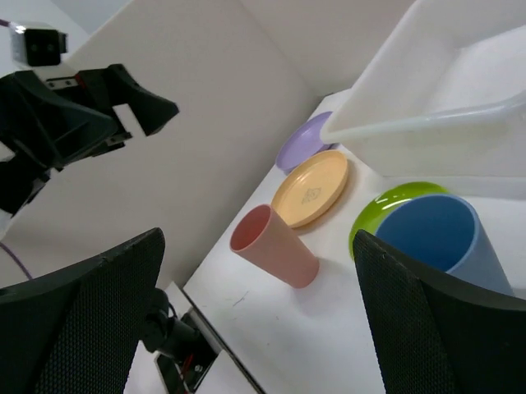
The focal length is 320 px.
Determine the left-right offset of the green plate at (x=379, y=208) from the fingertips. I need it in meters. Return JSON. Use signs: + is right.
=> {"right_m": 0.165}
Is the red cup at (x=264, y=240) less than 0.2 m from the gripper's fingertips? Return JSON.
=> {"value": false}
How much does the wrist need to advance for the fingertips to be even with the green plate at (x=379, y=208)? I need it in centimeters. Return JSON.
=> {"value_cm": 21.1}
